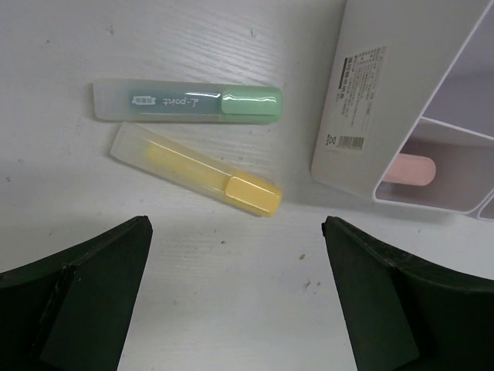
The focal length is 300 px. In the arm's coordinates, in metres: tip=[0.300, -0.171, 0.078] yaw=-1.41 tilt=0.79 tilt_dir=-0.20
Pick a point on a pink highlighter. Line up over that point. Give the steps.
Pink highlighter: pixel (411, 170)
Going straight down, the gripper lands at: (208, 198)
Error right in the picture: about 0.138 m
Error up in the picture: about 0.018 m
Picture right, in the arm's axes = (cos(yaw), sin(yaw)) = (cos(-1.41), sin(-1.41)) = (0.160, -0.987)
Picture up, in the arm's axes = (-sin(yaw), cos(yaw)) = (0.987, 0.160)
Move = error right * picture right + error up * picture up = 0.138 * (0.160, -0.987) + 0.018 * (0.987, 0.160) = (0.040, -0.133) m
Target = tip + move = (0.300, -0.171) + (0.040, -0.133) = (0.340, -0.304) m
Distance to move = sqrt(0.040^2 + (-0.133)^2) = 0.139 m
Lined up before the move (within 0.02 m)? 0.139 >= 0.02, so no
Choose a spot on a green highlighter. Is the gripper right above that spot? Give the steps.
Green highlighter: pixel (122, 100)
Going straight down, the gripper lands at: (208, 198)
Error right in the picture: about -0.052 m
Error up in the picture: about 0.063 m
Picture right, in the arm's axes = (cos(yaw), sin(yaw)) = (cos(-1.41), sin(-1.41)) = (0.160, -0.987)
Picture up, in the arm's axes = (-sin(yaw), cos(yaw)) = (0.987, 0.160)
Move = error right * picture right + error up * picture up = -0.052 * (0.160, -0.987) + 0.063 * (0.987, 0.160) = (0.054, 0.061) m
Target = tip + move = (0.300, -0.171) + (0.054, 0.061) = (0.354, -0.110) m
Distance to move = sqrt(0.054^2 + 0.061^2) = 0.081 m
Lined up (within 0.02 m)? 0.081 >= 0.02, so no
